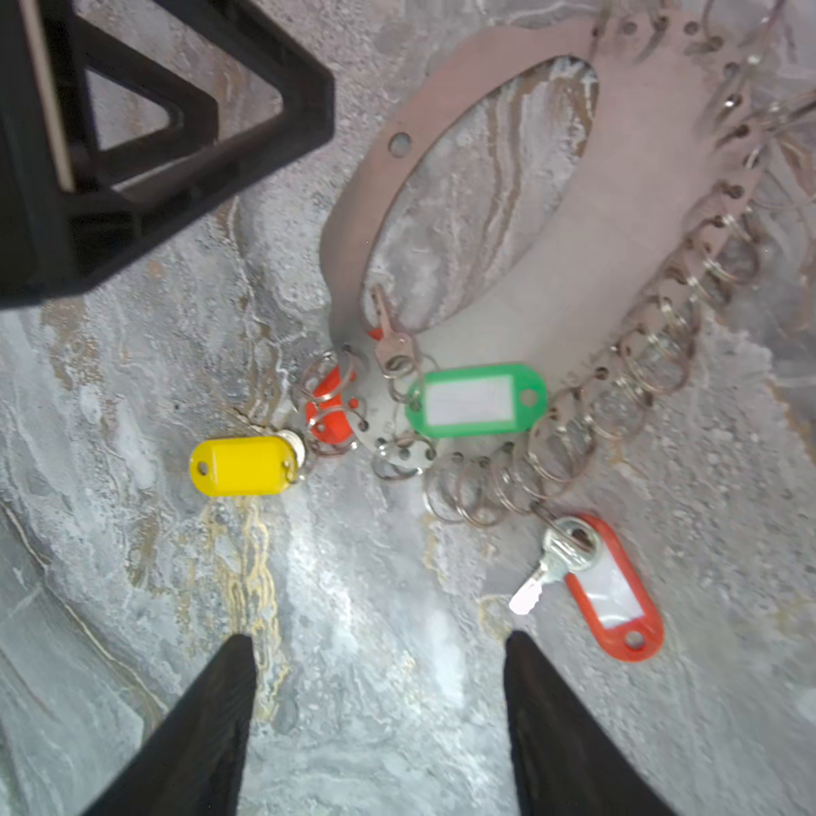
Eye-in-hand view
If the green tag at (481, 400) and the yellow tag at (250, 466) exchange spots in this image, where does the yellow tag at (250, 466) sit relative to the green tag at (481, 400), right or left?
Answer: right
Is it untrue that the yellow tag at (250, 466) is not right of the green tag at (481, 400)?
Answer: no
